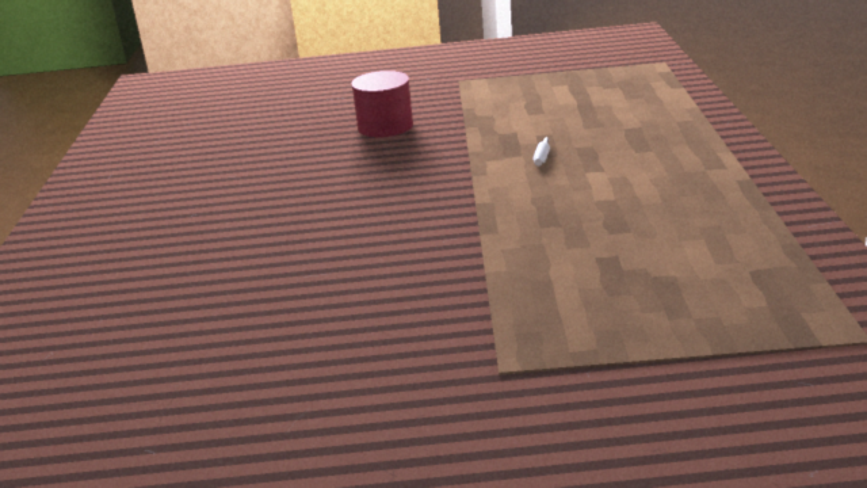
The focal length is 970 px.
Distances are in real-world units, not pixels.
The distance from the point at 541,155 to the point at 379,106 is 176 mm.
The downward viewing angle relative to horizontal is 29°.
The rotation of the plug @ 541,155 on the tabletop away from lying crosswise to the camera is 75°.
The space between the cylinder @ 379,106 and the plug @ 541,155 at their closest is 144 mm.
